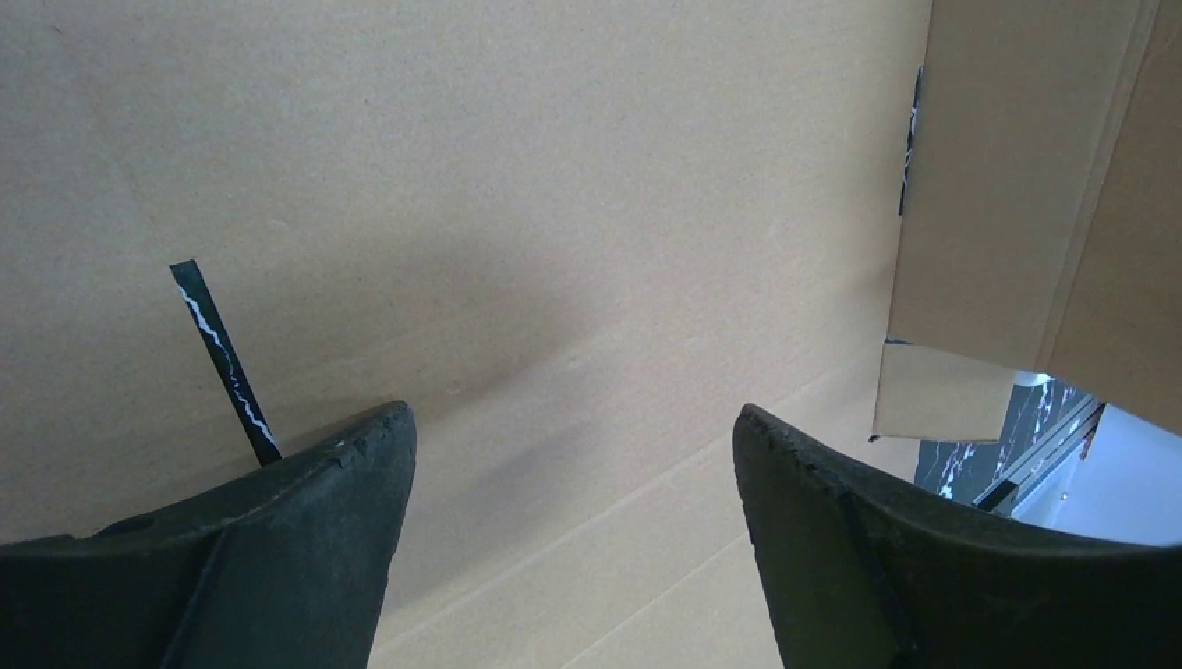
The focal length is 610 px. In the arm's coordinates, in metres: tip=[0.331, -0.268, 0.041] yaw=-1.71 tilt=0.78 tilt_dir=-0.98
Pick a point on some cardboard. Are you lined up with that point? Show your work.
Cardboard: pixel (1040, 272)
Going straight down, the gripper lands at: (521, 378)
Error right in the image ≈ 0.198 m
Error up in the image ≈ 0.011 m
Image right, in the arm's axes = (cos(yaw), sin(yaw)) = (cos(-1.71), sin(-1.71)) = (-0.139, -0.990)
Image up, in the arm's axes = (-sin(yaw), cos(yaw)) = (0.990, -0.139)
Move = error right * image right + error up * image up = 0.198 * (-0.139, -0.990) + 0.011 * (0.990, -0.139) = (-0.017, -0.198) m
Target = tip + move = (0.331, -0.268) + (-0.017, -0.198) = (0.314, -0.466) m
Distance to move = sqrt((-0.017)^2 + (-0.198)^2) = 0.199 m
Lined up (within 0.02 m)? 0.199 >= 0.02, so no
